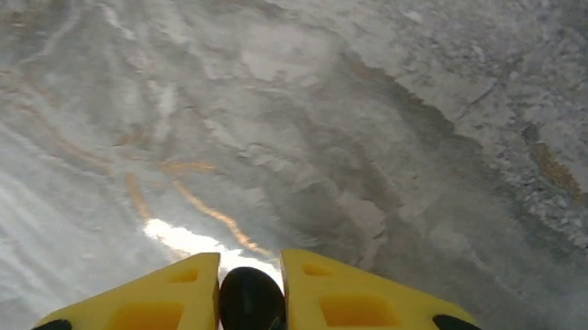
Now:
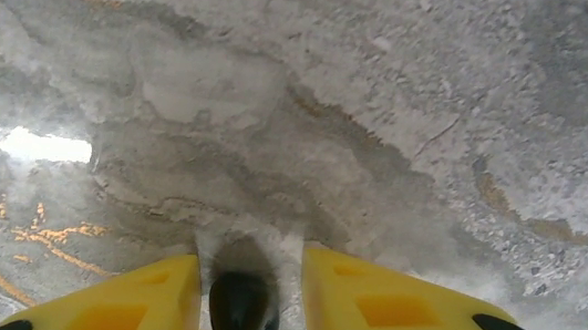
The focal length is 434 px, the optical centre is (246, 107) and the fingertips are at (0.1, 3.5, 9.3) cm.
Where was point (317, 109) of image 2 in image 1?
[364, 71]
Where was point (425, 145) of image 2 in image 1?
[467, 108]
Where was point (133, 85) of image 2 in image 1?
[236, 52]
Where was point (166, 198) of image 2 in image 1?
[251, 144]
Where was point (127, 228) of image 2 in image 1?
[223, 168]
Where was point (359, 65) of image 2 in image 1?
[396, 34]
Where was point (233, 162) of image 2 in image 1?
[299, 115]
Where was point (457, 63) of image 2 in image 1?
[485, 30]
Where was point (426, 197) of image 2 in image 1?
[476, 166]
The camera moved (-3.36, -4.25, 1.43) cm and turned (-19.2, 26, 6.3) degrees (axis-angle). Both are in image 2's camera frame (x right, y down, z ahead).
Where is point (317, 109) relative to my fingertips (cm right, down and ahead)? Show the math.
In image 1: (364, 71)
Lens distortion: small
With the camera's turn undone = (364, 71) rotated by (19.2, -26, -6.3) degrees = (149, -89)
Parallax in y = -89 − 109 = -198 px
Pixels from centre = -89 − 107 = -196 px
Depth = (focal length × move down − pixels from centre × move ahead) ÷ parallax = (434 × (-4.25) − (-196) × 1.43) ÷ (-198) = (-1844.5 − (-280.28)) ÷ (-198) = -1564.22 ÷ (-198) = 7.9 cm
Right of the camera = (x − centre x) × depth ÷ focal length = (317 − 246) × 7.9 ÷ 434 = 1.3 cm
Down from the camera = (y − centre y) × depth ÷ focal length = (109 − 107) × 7.9 ÷ 434 = 0.0 cm
From the fingertips = (right, down, depth) − fingertips = (1.3, 0.0, 7.9) − (0.1, 3.5, 9.3) = (1.2, -3.5, -1.4) cm
Between the fingers? no
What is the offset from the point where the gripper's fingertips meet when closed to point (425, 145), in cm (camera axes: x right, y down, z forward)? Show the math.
In image 1: (467, 108)
Lens distortion: small
With the camera's turn undone = (467, 108) rotated by (19.2, -26, -6.3) degrees = (249, -50)
Parallax in y = -50 − 145 = -195 px
Pixels from centre = -50 − 107 = -157 px
Depth = (focal length × move down − pixels from centre × move ahead) ÷ parallax = (434 × (-4.25) − (-157) × 1.43) ÷ (-195) = (-1844.5 − (-224.51)) ÷ (-195) = -1619.99 ÷ (-195) = 8.3 cm
Right of the camera = (x − centre x) × depth ÷ focal length = (425 − 246) × 8.3 ÷ 434 = 3.4 cm
Down from the camera = (y − centre y) × depth ÷ focal length = (145 − 107) × 8.3 ÷ 434 = 0.7 cm
From the fingertips = (right, down, depth) − fingertips = (3.4, 0.7, 8.3) − (0.1, 3.5, 9.3) = (3.3, -2.8, -1.0) cm
Between the fingers? no
